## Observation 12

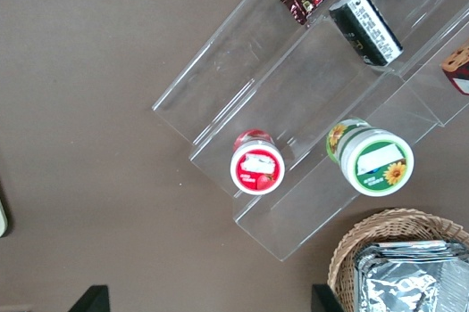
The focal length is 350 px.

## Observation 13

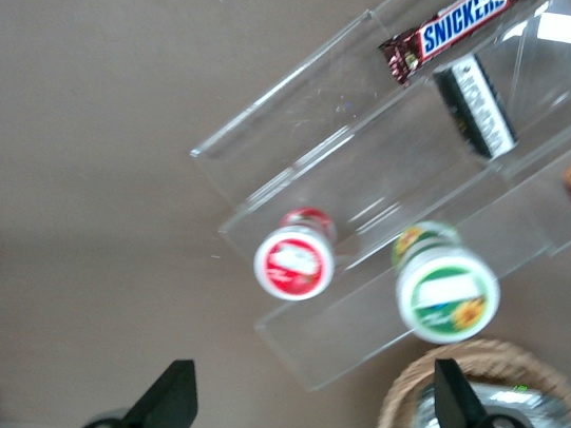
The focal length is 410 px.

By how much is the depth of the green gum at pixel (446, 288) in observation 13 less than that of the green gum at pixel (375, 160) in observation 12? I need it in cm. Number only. 4.8
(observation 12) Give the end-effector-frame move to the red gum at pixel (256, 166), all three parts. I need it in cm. 3.2 right / 3.1 up / 19.6 forward
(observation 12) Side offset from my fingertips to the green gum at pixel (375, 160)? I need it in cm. 12.3 right
